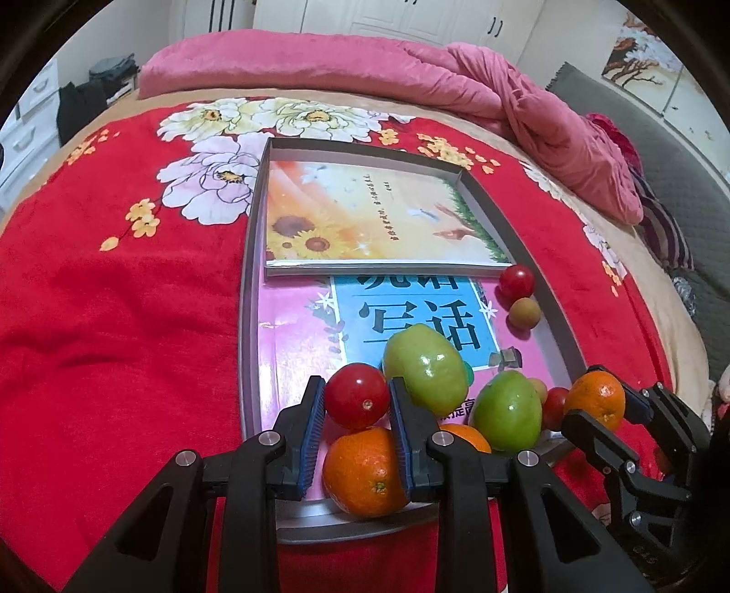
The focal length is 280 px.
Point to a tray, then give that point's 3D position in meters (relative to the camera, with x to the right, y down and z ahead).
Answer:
(249,292), at (-0.059, -0.011, 0.142)

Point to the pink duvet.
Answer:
[365,59]

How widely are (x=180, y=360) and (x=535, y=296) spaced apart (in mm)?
270

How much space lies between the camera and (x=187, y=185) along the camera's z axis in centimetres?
19.5

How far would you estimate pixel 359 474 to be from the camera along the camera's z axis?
0.302ft

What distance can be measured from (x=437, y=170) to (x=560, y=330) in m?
0.218

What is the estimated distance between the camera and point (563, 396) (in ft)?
0.480

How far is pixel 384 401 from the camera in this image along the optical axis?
0.362 ft

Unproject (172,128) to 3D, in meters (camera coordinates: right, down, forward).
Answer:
(-0.237, -0.233, 0.239)

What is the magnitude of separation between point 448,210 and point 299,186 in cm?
14.6

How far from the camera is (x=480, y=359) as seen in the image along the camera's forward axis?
0.582 ft

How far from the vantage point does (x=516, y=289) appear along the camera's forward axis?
0.202m

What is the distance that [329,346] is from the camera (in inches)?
6.23

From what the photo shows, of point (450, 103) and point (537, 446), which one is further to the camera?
point (450, 103)

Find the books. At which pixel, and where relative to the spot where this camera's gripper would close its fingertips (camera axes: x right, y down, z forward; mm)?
(365,219), offset (5, -108, 84)

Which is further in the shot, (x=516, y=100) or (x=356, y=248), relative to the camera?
(x=516, y=100)

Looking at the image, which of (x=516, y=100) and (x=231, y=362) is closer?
(x=231, y=362)

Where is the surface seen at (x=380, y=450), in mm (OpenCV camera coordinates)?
(8, 52, 97)

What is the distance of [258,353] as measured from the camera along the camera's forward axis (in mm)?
145

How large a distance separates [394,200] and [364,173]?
0.152ft
